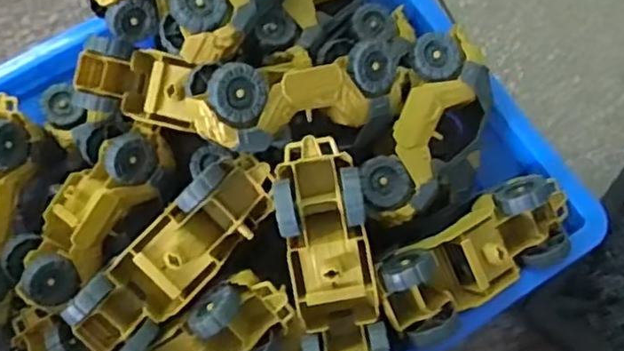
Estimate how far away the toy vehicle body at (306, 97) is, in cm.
47.4
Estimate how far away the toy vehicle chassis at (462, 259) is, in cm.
48.1
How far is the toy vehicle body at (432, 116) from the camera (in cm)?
51.6
